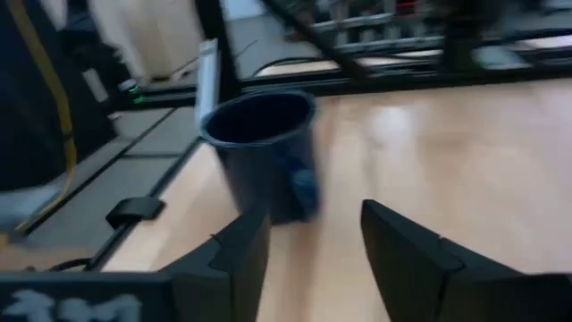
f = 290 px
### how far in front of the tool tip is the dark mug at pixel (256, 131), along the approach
Around 0.18 meters forward.

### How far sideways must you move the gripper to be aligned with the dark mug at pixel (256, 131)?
It comes to 0.04 meters to the left.

